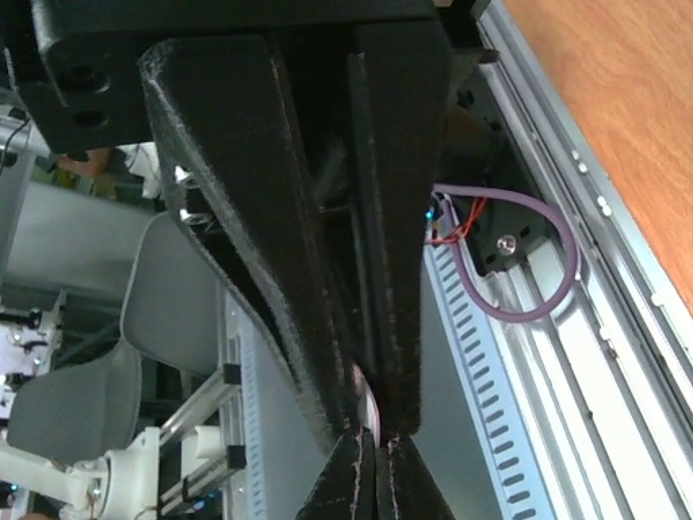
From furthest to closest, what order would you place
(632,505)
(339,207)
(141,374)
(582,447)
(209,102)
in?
(141,374)
(582,447)
(632,505)
(339,207)
(209,102)

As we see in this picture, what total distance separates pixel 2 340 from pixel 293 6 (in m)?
3.46

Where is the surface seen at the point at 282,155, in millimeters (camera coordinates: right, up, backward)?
(-11, 18, -90)

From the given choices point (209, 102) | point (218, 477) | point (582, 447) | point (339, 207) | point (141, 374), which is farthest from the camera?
point (141, 374)

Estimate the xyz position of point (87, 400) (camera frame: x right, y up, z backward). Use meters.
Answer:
(-0.768, -0.416, -1.599)

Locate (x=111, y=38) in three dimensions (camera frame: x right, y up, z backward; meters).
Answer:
(-0.037, 0.035, -0.085)

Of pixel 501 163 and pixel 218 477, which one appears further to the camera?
pixel 218 477

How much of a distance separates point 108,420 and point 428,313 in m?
1.39

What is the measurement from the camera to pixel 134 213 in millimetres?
2747

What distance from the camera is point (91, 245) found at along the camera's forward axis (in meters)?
2.76

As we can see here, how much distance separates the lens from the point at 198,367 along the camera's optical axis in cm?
85.0

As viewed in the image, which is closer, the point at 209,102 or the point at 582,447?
the point at 209,102

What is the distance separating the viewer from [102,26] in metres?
0.08

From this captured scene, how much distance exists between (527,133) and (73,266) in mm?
2848

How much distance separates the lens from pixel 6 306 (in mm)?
2919

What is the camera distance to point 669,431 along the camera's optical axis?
0.27 metres

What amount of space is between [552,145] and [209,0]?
1.129 feet

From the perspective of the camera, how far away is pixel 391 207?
97 mm

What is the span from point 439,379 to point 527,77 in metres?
0.25

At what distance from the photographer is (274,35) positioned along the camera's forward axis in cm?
9.1

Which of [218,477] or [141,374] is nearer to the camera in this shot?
[218,477]

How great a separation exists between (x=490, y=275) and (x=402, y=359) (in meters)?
0.31

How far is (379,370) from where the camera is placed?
0.10 m
